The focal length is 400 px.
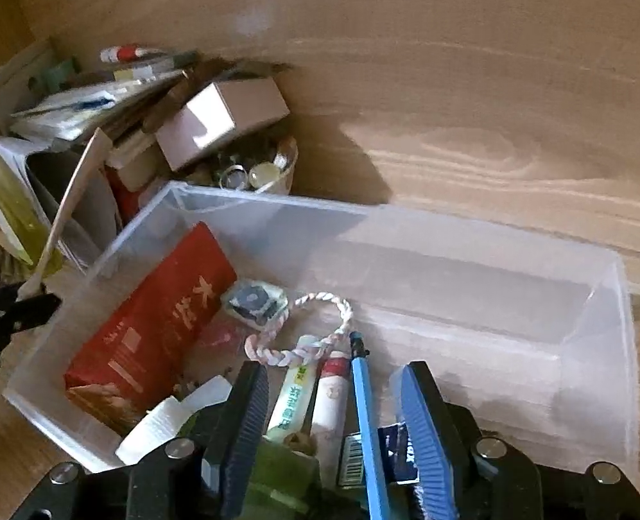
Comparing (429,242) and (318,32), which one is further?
(318,32)

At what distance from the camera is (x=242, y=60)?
27.9 cm

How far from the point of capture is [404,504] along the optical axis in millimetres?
134

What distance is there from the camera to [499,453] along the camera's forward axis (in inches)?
2.78

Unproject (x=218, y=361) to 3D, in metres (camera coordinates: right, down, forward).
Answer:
(-0.061, 0.060, 0.225)

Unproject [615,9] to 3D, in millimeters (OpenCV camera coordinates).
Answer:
(163, -143, 142)

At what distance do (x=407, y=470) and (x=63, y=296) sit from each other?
315mm

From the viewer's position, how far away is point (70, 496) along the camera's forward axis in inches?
2.19

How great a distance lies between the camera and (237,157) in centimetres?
27.7

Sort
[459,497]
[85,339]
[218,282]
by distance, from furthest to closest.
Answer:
[218,282]
[85,339]
[459,497]

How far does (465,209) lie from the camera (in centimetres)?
28.8

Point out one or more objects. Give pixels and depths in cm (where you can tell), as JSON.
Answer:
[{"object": "clear plastic bin", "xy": [467, 248]}, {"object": "blue pencil", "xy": [371, 447], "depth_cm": 15.0}, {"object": "red box", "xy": [153, 325], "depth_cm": 20.3}]

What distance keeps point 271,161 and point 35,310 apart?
191 millimetres

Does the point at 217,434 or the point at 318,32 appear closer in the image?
the point at 217,434

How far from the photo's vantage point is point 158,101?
0.258 meters

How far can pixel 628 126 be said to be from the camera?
183mm

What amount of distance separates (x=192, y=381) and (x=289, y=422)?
0.071 meters

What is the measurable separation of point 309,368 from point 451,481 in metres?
0.136
